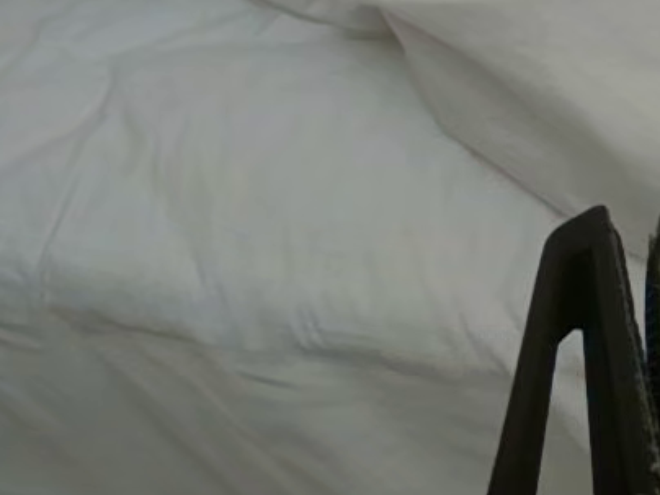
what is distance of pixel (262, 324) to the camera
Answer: Around 0.509m.
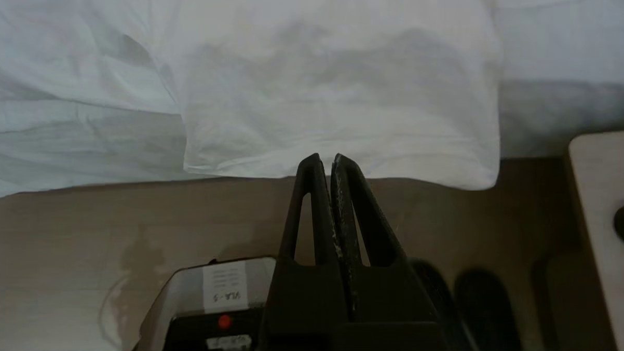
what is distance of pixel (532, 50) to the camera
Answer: Around 0.398m.
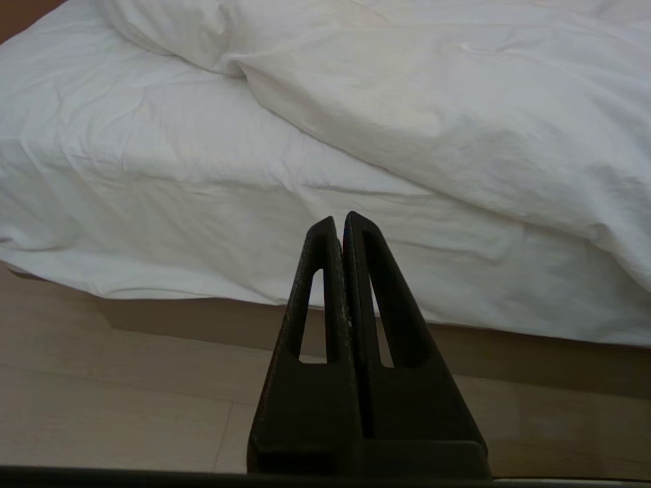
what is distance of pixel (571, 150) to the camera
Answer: Around 0.480m.
